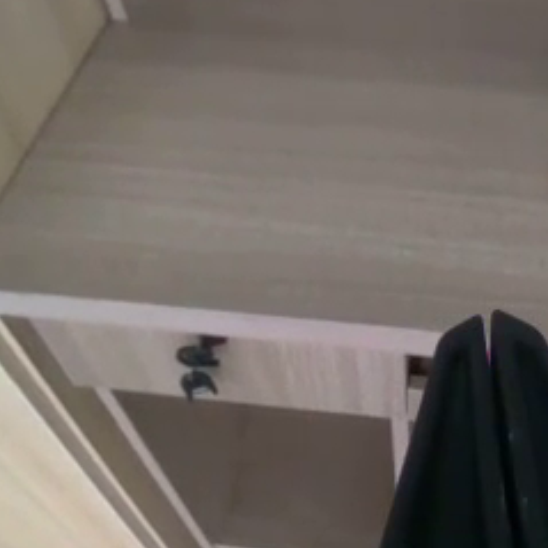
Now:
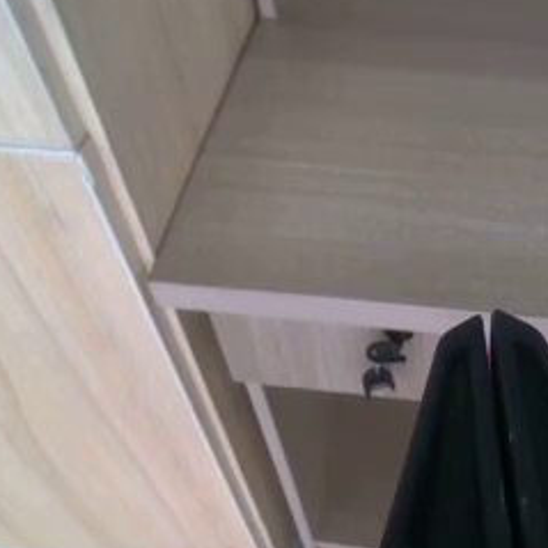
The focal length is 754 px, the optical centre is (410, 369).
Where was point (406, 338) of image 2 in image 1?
[218, 342]
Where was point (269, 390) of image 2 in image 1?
[119, 395]
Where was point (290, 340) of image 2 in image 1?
[111, 344]
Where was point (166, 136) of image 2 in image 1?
out of view
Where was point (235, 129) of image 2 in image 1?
[64, 134]
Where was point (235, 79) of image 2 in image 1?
[74, 83]
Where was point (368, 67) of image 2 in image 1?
[210, 71]
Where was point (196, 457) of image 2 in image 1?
[57, 460]
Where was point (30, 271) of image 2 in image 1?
out of view
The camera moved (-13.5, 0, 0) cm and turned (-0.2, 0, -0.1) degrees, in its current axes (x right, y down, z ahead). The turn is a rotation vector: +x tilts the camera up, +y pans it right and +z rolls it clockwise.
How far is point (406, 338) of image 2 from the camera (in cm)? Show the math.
In image 1: (218, 342)
Lens distortion: small
With the camera's turn undone = (218, 342) rotated by (0.2, 0, 0.1) degrees = (218, 339)
Parallax in x = 218 - 406 = -188 px
Pixels from centre = 218 - 410 = -192 px
Depth = (focal length * move right - pixels from centre * move ahead) / parallax = (754 * (-13.5) - (-192) * 0) / (-188) = (-10179 - 0) / (-188) = -10179 / (-188) = 54.1 cm
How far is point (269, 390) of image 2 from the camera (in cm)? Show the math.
In image 1: (119, 395)
Lens distortion: small
With the camera's turn undone = (119, 395) rotated by (0.2, 0, 0.1) degrees = (119, 392)
Parallax in x = 119 - 269 = -150 px
Pixels from centre = 119 - 410 = -291 px
Depth = (focal length * move right - pixels from centre * move ahead) / parallax = (754 * (-13.5) - (-291) * 0) / (-150) = (-10179 - 0) / (-150) = -10179 / (-150) = 67.9 cm
